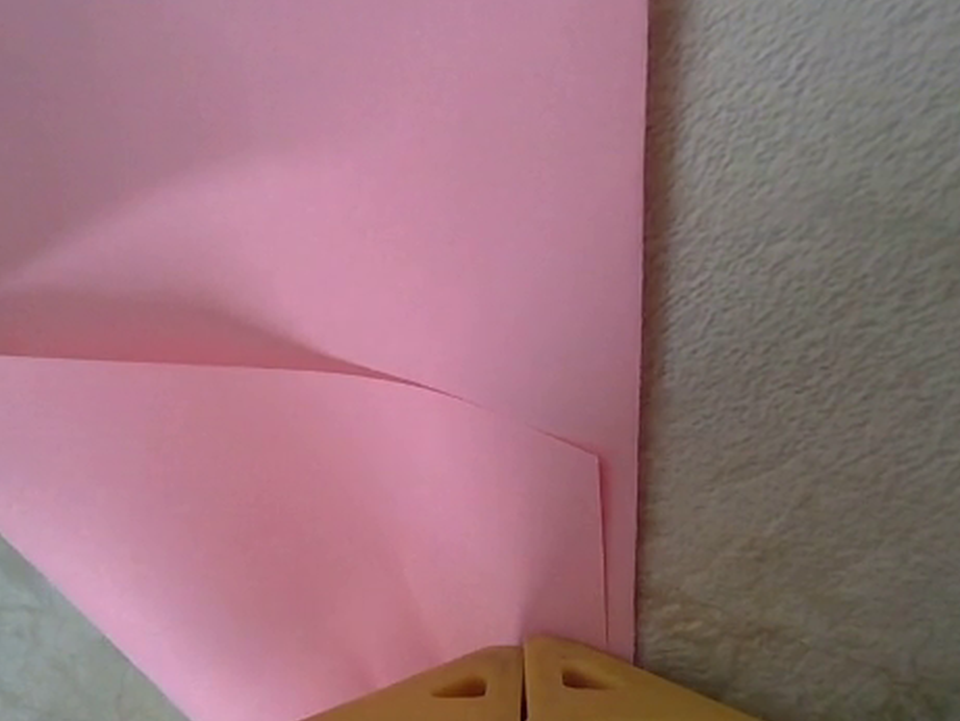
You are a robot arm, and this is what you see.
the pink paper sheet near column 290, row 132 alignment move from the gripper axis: 2 centimetres left, 6 centimetres up
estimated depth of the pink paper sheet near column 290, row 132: 8 centimetres
